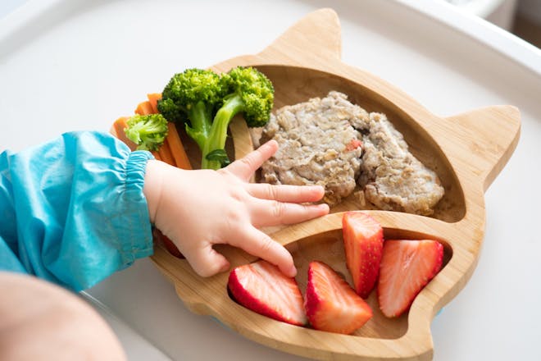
Operator: How far is the halved strawberry seen at 362,249 from where the picture was taken? Use a full sentence.
Robot: The halved strawberry seen at 362,249 lies at roughly 0.472 m from the camera.
Operator: Would a ruler show the broccoli floret seen at 211,97 as wider than 0.04 m?
Robot: Yes
Operator: Held next to each other, which is bigger, the halved strawberry seen at 362,249 or the mashed food portion seen at 347,155? Use a full sentence.
Robot: For the halved strawberry seen at 362,249 versus the mashed food portion seen at 347,155, the larger object is the mashed food portion.
Operator: need width of the mashed food portion seen at 347,155
Use a full sentence.
Robot: For the mashed food portion seen at 347,155, the width is 0.052 m.
Operator: Give an estimate of the distance between the broccoli floret seen at 211,97 and the mashed food portion seen at 347,155. Use a full sentence.
Robot: The estimated distance from the mashed food portion seen at 347,155 to the broccoli floret seen at 211,97 is 0.079 m.
Operator: Please tell me the depth of the orange carrot slice seen at 177,148 as seen from the camera. Use a full sentence.
Robot: Measured from the camera, the orange carrot slice seen at 177,148 is 0.526 m away.
